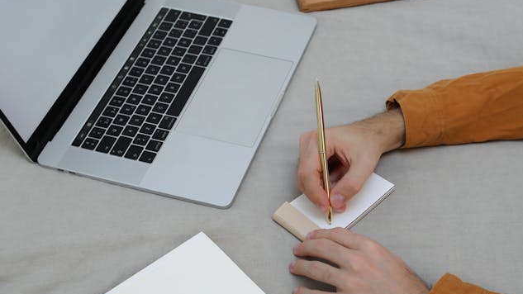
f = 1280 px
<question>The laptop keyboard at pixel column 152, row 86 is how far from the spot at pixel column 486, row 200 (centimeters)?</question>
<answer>43.5</answer>
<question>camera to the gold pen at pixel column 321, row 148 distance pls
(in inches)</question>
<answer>56.8</answer>
